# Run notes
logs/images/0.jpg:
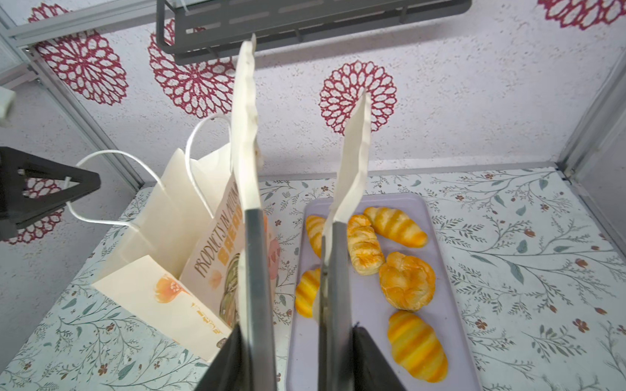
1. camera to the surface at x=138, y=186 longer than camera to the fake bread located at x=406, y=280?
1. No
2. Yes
2.
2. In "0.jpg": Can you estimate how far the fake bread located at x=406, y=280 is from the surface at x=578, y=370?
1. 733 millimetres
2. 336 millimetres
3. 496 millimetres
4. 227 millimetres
4.
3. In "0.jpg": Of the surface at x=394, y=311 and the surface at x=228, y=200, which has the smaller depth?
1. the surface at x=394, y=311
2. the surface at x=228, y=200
2.
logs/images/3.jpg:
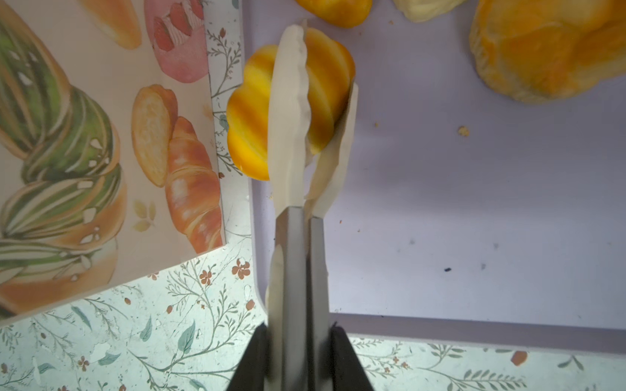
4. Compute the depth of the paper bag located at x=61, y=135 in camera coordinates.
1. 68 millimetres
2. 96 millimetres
2.
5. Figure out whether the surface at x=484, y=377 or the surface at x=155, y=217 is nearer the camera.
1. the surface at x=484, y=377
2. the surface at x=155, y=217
2.
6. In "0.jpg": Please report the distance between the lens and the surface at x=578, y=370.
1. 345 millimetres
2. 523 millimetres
1.
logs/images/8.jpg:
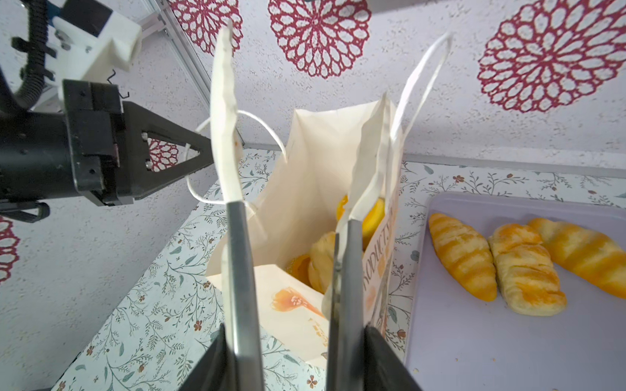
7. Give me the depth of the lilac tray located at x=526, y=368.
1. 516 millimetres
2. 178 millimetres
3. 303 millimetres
3.
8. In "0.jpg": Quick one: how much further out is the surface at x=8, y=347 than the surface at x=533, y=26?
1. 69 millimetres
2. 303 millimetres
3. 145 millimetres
1.
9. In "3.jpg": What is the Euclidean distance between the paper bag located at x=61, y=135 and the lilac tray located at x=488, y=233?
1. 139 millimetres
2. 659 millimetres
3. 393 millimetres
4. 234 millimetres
4.
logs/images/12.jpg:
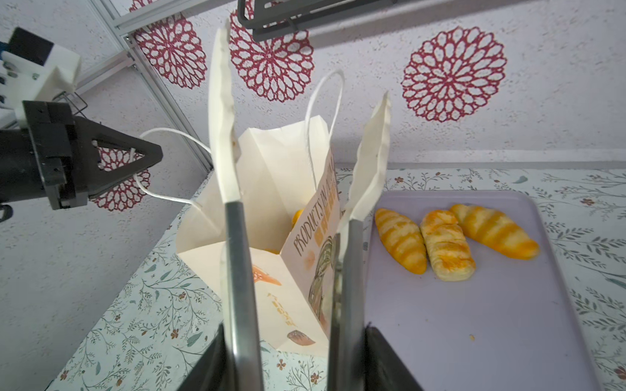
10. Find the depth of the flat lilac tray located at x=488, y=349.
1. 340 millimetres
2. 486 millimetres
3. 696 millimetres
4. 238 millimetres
1.
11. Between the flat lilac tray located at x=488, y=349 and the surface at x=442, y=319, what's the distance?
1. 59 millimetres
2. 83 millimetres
1.
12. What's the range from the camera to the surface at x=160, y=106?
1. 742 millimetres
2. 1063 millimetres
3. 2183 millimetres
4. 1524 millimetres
1.
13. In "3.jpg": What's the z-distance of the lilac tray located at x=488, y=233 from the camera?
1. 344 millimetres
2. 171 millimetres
2.
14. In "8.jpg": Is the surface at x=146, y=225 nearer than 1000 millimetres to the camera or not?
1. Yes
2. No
1.
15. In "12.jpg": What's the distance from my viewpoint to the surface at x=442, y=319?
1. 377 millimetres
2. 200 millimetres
1.
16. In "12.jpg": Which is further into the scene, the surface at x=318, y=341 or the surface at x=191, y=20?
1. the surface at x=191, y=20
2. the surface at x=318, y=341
1.
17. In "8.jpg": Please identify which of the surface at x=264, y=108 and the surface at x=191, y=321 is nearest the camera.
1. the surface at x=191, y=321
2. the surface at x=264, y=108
1.
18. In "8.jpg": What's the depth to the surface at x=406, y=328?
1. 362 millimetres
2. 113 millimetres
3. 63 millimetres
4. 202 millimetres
1.
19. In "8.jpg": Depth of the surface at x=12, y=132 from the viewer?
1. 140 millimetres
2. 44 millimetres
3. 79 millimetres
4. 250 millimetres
1.
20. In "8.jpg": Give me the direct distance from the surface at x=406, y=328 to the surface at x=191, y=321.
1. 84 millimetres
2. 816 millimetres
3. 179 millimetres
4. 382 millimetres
4.
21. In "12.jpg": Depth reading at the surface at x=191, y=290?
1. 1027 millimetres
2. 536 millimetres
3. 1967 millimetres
2.
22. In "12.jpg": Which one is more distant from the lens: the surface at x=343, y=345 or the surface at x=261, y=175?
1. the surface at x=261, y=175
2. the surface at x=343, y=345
1.
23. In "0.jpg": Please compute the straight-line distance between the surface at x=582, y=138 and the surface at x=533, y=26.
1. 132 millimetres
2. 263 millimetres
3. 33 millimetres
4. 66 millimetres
2.
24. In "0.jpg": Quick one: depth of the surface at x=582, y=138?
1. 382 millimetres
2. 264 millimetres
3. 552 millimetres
3.
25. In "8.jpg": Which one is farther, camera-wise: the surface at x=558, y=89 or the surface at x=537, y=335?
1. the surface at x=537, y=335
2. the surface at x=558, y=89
2.
